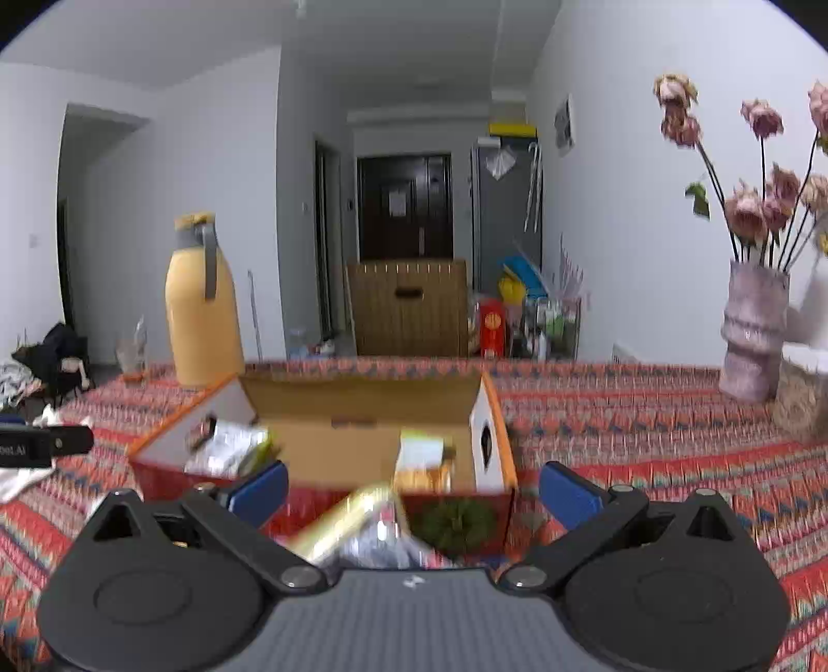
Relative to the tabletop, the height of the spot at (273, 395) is 3.8 cm.
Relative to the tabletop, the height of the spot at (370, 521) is 7.3 cm.
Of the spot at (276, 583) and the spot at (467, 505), the spot at (276, 583) is higher.
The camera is 22.5 cm above the tabletop.
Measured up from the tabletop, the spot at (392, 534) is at 7.5 cm.
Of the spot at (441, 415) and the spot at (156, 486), the spot at (441, 415) is lower.
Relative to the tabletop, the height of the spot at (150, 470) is 6.3 cm.
